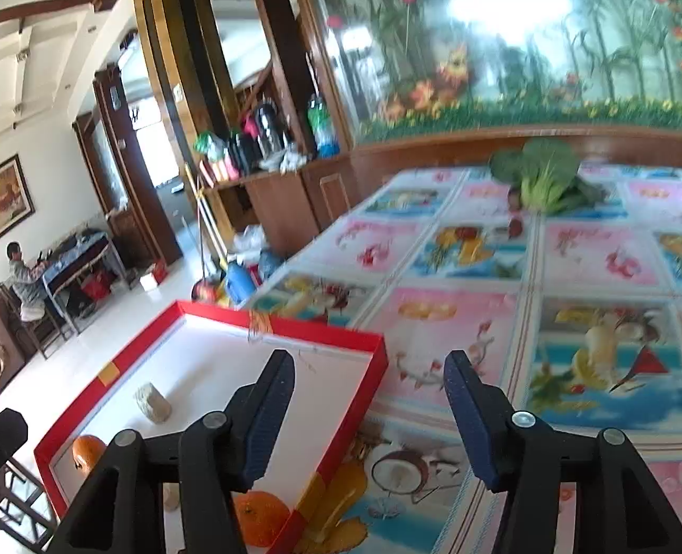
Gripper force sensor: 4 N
### depth check: the spot at pixel (x=228, y=28) beyond the spot at pixel (x=605, y=370)?
yep

### Checking: how far is the tablecloth at (x=610, y=326) from my camera right now?
Somewhere near 7.2 inches.

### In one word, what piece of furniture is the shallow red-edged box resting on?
Table

### The spot at pixel (x=137, y=59) vs the spot at pixel (x=288, y=168): how much deeper into the scene is the first?
Estimated 49.8 inches.

### How far into the scene is the spot at pixel (x=481, y=334), counting from the camera?
9.1 inches from the camera.

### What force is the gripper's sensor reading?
The gripper's force sensor reads 4 N.

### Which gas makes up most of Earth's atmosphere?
Nitrogen

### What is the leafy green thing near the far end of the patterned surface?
A leafy green vegetable

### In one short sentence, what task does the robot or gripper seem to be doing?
It seems to be moving food items into or out of a shallow box.

